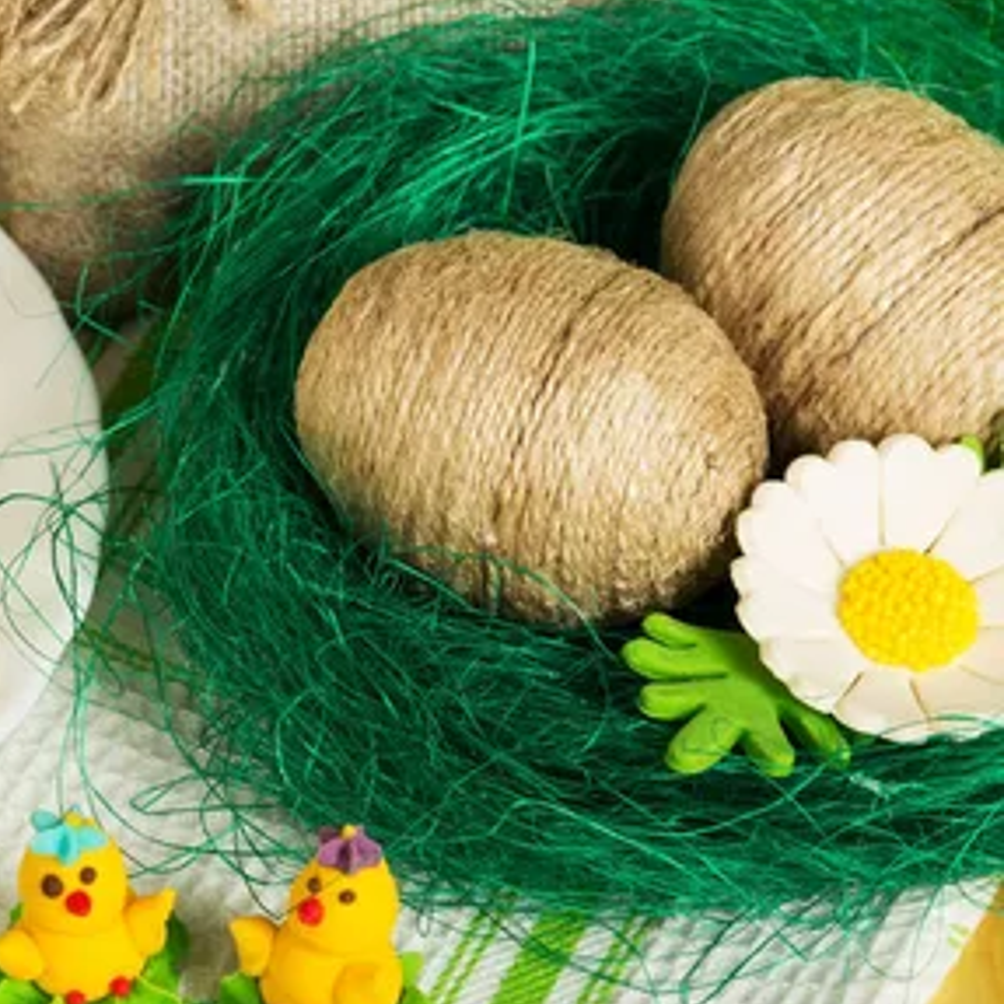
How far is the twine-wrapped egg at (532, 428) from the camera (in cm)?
73.7
